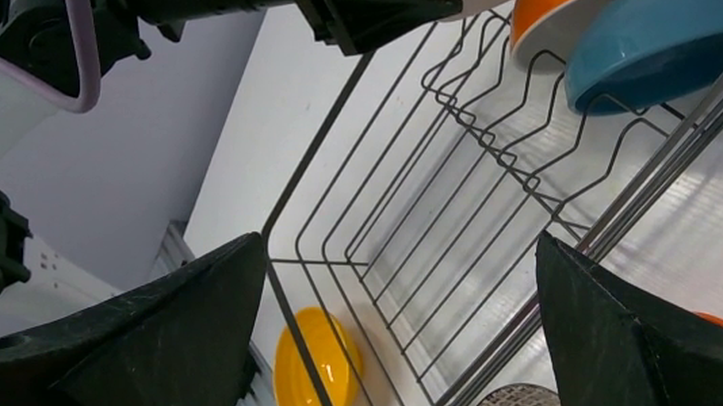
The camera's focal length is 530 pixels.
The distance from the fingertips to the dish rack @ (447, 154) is 367mm.
